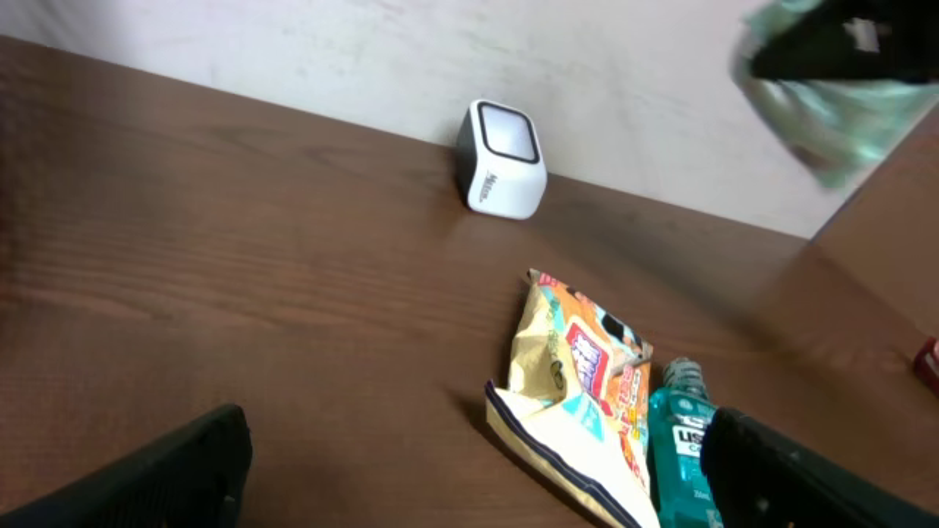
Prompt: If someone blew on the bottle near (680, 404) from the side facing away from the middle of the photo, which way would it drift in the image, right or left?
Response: Left

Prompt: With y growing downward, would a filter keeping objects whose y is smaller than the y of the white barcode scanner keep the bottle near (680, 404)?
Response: No

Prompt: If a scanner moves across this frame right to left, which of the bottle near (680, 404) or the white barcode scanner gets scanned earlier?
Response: The bottle

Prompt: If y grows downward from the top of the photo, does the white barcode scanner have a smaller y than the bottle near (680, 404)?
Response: Yes

